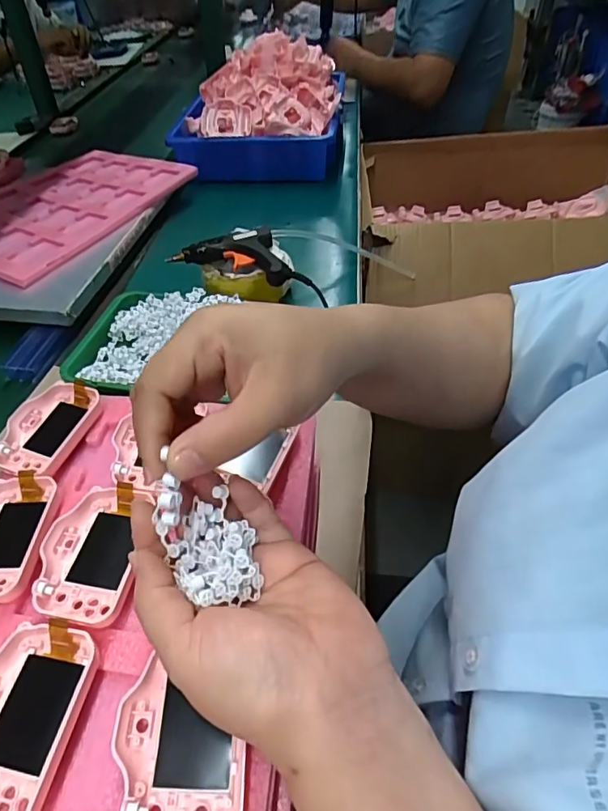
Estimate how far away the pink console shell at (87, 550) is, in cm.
30.0
